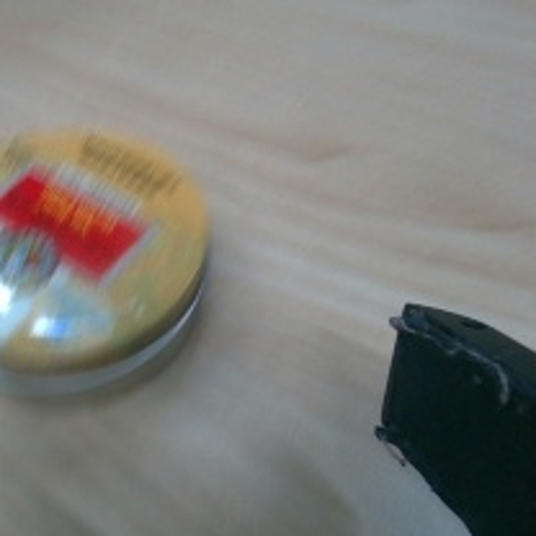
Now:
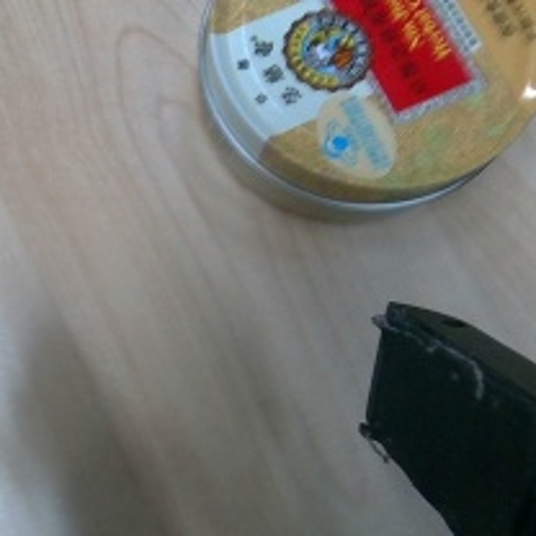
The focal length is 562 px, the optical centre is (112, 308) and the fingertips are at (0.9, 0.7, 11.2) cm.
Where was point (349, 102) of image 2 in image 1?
[53, 291]
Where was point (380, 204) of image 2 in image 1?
[134, 356]
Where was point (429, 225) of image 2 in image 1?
[202, 354]
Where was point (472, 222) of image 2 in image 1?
[236, 334]
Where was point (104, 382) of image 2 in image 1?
out of view
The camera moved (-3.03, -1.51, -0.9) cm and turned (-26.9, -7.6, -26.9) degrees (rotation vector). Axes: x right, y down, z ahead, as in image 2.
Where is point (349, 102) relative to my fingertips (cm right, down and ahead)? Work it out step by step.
In image 1: (53, 291)
Lens distortion: small
With the camera's turn undone = (53, 291) rotated by (26.9, 7.6, 26.9) degrees = (207, 1)
Disparity in x = 207 - 349 = -142 px
Pixels from centre = 207 - 112 = 95 px
Depth = (focal length × move right - pixels from centre × move ahead) / disparity = (562 × (-3.03) - 95 × (-0.9)) / (-142) = (-1702.86 - (-85.5)) / (-142) = -1617.36 / (-142) = 11.4 cm
Right of the camera = (x - centre x) × depth / focal length = (349 - 112) × 11.4 / 562 = 4.8 cm
Down from the camera = (y - centre y) × depth / focal length = (102 - 308) × 11.4 / 562 = -4.2 cm
From the fingertips = (right, down, depth) - fingertips = (4.8, -4.2, 11.4) - (0.9, 0.7, 11.2) = (3.9, -4.9, 0.2) cm
Between the fingers? no
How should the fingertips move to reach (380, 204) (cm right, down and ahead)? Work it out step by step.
In image 1: (134, 356)
Lens distortion: small
With the camera's turn undone = (134, 356) rotated by (26.9, 7.6, 26.9) degrees = (251, 114)
Disparity in x = 251 - 380 = -129 px
Pixels from centre = 251 - 112 = 139 px
Depth = (focal length × move right - pixels from centre × move ahead) / disparity = (562 × (-3.03) - 139 × (-0.9)) / (-129) = (-1702.86 - (-125.1)) / (-129) = -1577.76 / (-129) = 12.2 cm
Right of the camera = (x - centre x) × depth / focal length = (380 - 112) × 12.2 / 562 = 5.8 cm
Down from the camera = (y - centre y) × depth / focal length = (204 - 308) × 12.2 / 562 = -2.3 cm
From the fingertips = (right, down, depth) - fingertips = (5.8, -2.3, 12.2) - (0.9, 0.7, 11.2) = (4.9, -3.0, 1.0) cm
Between the fingers? no
